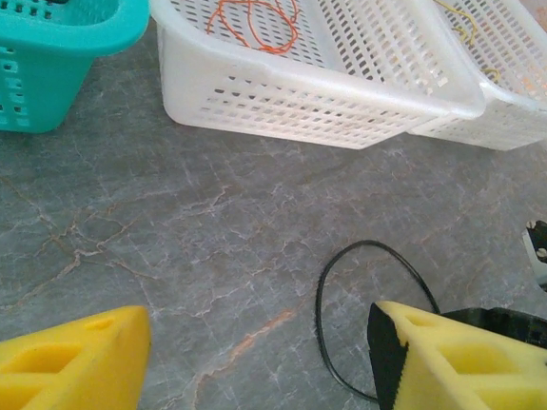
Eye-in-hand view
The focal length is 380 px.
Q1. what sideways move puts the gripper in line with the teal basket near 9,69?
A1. left 10.7 cm

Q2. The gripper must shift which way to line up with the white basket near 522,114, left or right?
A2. right

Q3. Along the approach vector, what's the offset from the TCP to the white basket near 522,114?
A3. 28.1 cm

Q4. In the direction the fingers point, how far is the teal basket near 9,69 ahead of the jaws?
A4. 9.2 cm

